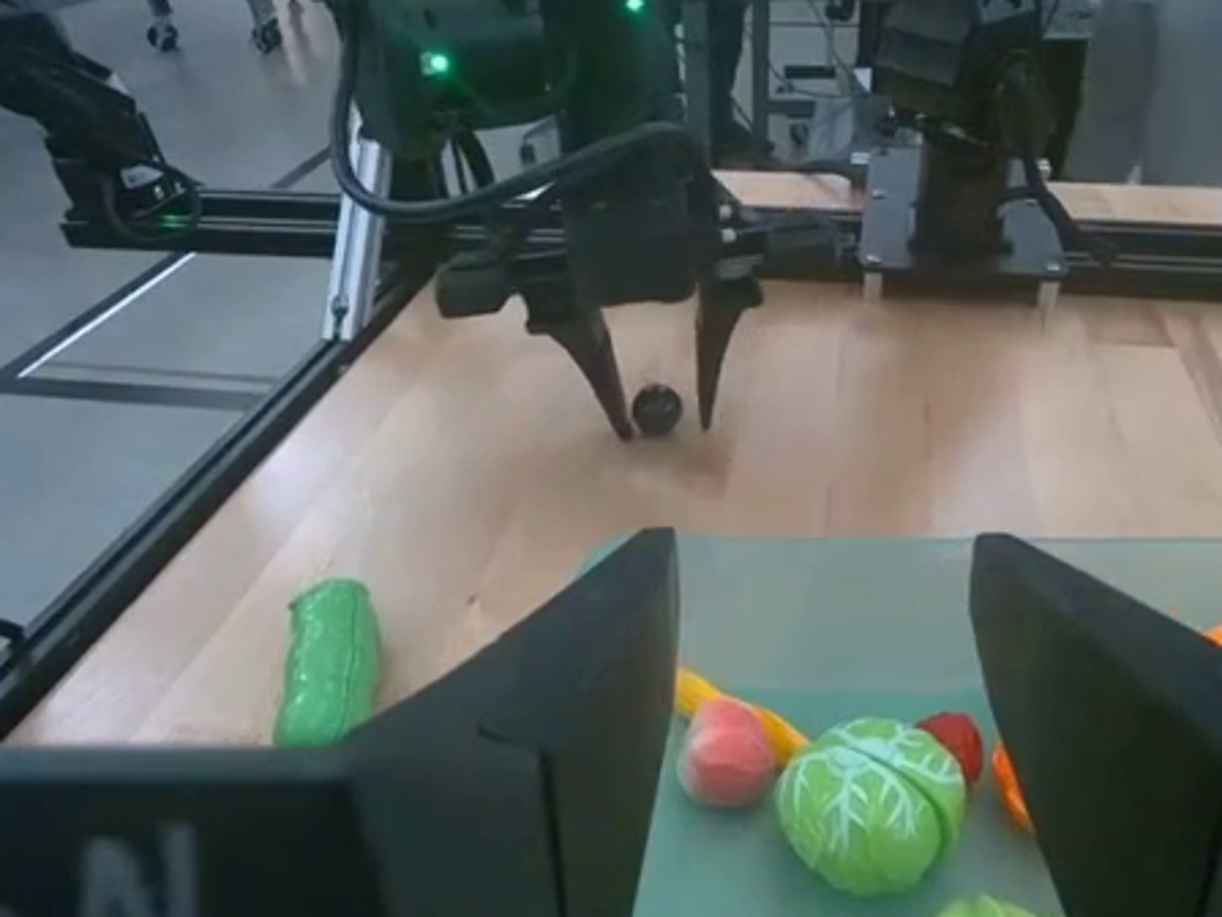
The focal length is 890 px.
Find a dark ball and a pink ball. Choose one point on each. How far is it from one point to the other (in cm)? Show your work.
Dark ball: at (661, 399), depth ~ 44.0 cm
Pink ball: at (726, 765), depth ~ 27.3 cm
Gap in the image plane ~ 12.6 cm
Depth gap = 44.0 - 27.3 = 16.7 cm
Straight-line distance = sqrt(gap in the image plane**2 + depth gap**2) = sqrt(12.6**2 + 16.7**2) = 20.9 cm
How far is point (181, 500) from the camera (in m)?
0.409
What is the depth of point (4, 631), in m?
0.334
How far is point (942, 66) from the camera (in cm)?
47.4
